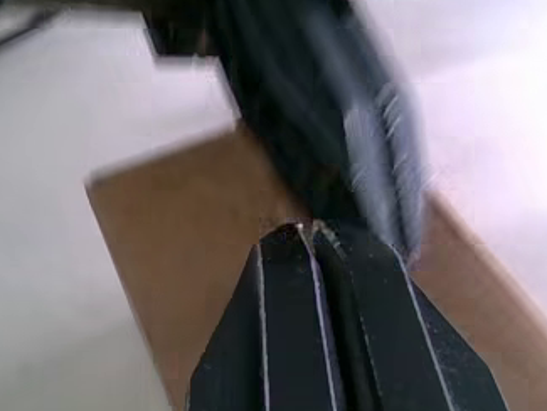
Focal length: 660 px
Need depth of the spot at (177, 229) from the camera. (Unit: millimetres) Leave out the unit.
136
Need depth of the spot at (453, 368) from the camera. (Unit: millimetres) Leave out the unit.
66
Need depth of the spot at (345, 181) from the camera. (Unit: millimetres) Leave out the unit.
114
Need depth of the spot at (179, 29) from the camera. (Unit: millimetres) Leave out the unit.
154
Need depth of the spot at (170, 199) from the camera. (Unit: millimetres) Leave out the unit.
140
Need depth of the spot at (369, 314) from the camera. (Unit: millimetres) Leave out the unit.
70
